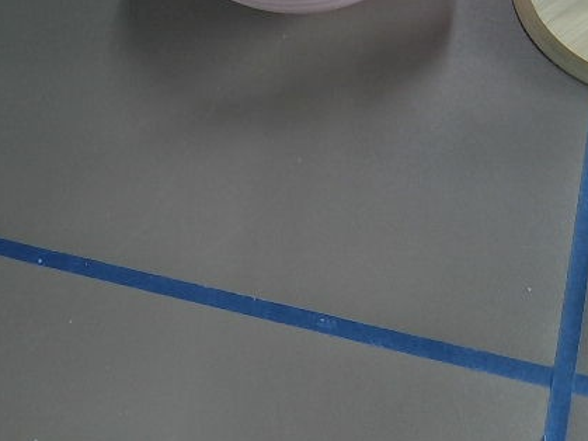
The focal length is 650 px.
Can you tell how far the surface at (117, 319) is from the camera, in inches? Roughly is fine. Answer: Approximately 14 inches
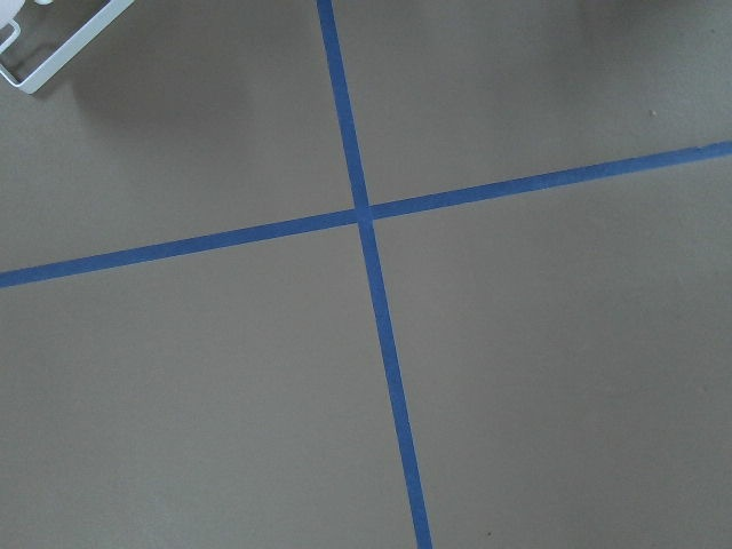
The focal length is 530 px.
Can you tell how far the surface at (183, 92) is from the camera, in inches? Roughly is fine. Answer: Approximately 14 inches
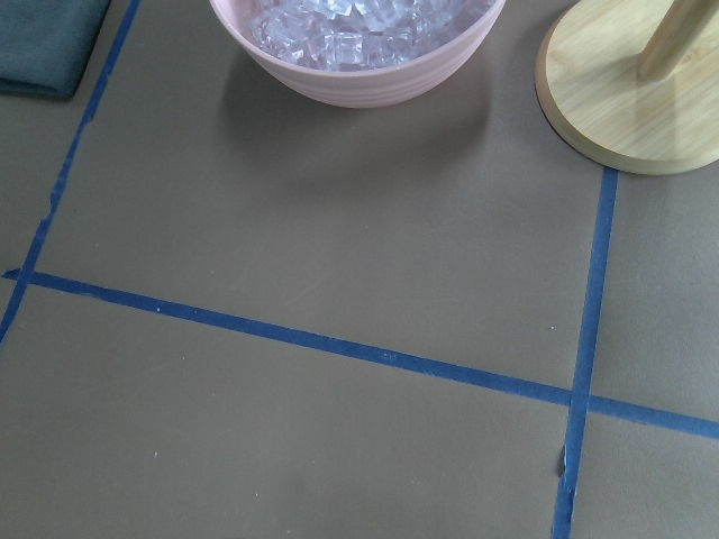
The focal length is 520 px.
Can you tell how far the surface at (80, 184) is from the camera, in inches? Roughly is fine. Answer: Approximately 16 inches
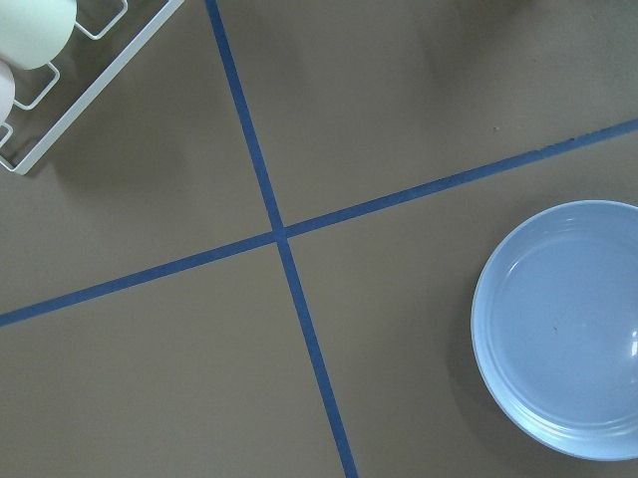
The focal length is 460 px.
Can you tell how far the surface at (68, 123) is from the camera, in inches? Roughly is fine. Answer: Approximately 16 inches
